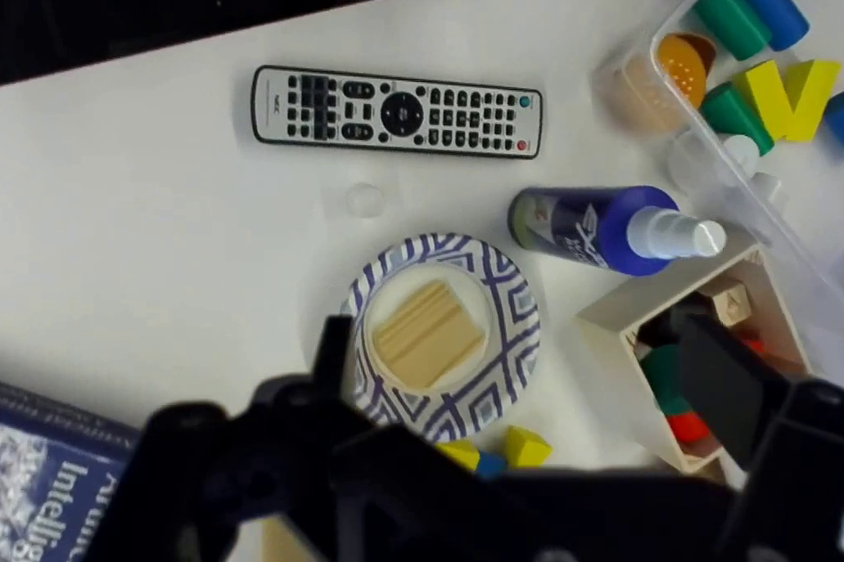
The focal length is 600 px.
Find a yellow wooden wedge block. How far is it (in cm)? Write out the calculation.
Pixel: (811, 76)
Edges: (787, 92), (826, 105)
Size in pixels = √((826 - 787)² + (105 - 92)²) = 41 px
Physical size ≈ 3.5 cm
Distance from the camera = focal length · physical size / size in pixels = 600 · 3.5 / 41 = 51.2 cm
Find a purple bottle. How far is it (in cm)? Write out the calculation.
Pixel: (619, 229)
Edges: (617, 188), (617, 271)
Size in pixels = 271 - 188 = 83 px
Physical size ≈ 4.7 cm
Distance from the camera = focal length · physical size / size in pixels = 600 · 4.7 / 83 = 34.0 cm
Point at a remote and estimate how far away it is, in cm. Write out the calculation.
Pixel: (324, 109)
Edges: (251, 102), (541, 128)
Size in pixels = √((541 - 251)² + (128 - 102)²) = 291 px
Physical size ≈ 20.9 cm
Distance from the camera = focal length · physical size / size in pixels = 600 · 20.9 / 291 = 43.1 cm
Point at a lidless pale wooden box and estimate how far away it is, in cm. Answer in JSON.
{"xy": [611, 319], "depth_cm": 45.1}
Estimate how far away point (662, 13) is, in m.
0.478
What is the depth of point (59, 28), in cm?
106.5
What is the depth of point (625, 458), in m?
0.522
